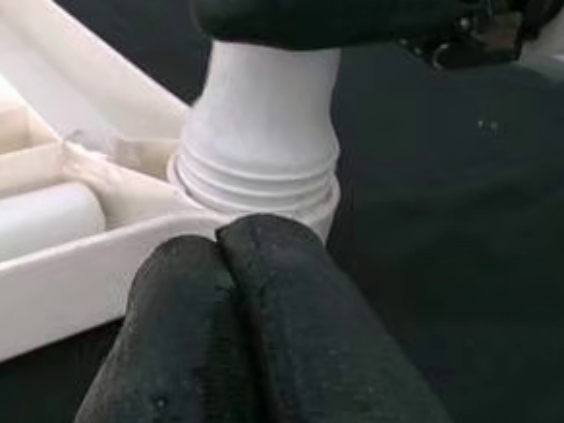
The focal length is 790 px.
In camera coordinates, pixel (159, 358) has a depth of 2.7 inches.
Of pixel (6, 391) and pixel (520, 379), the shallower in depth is pixel (6, 391).
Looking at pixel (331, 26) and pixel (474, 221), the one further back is pixel (474, 221).
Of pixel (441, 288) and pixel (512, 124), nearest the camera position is pixel (441, 288).
